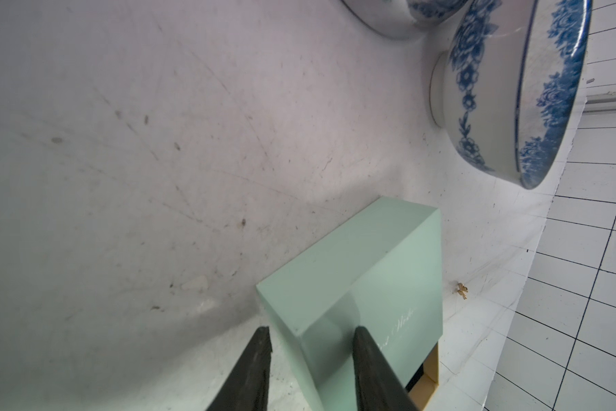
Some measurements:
Which side would I find the blue-and-white bowl at <510, 92> on relative to my fingers, left or right?
(1) left
(2) right
(2) right
Find the depth of the blue-and-white bowl at <510, 92>.
(1) 96mm
(2) 50mm
(1) 96mm
